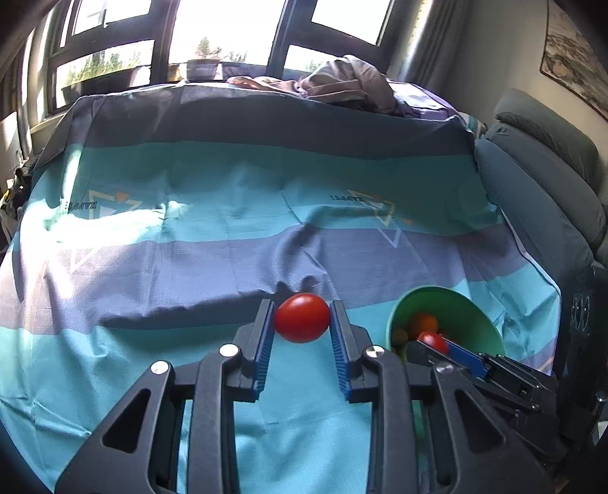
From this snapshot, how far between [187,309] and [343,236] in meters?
0.290

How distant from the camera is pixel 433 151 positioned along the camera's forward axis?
551mm

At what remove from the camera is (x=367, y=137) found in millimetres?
537

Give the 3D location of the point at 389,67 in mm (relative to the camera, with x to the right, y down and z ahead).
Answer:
(508, -1088, 1011)

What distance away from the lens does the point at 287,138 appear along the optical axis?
1.641ft

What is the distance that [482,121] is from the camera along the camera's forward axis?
0.810 m

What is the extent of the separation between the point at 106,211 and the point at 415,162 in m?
0.755

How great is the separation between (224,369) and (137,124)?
53.3 centimetres

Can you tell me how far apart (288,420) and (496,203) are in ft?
2.634

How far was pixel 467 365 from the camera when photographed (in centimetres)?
12.6

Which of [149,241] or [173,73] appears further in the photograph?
[173,73]

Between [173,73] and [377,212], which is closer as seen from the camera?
[377,212]

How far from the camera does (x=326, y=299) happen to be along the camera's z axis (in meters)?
0.276

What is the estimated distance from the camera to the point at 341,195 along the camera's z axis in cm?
52.5

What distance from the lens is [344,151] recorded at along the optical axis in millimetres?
559

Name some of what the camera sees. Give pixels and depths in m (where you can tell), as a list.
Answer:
- grey upholstered seat (543, 171)
- bowl (471, 323): 0.262 m
- red tomato (302, 318): 0.108 m

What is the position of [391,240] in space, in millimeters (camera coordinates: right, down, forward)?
(176, -16, 449)

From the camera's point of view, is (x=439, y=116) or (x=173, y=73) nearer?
(x=439, y=116)
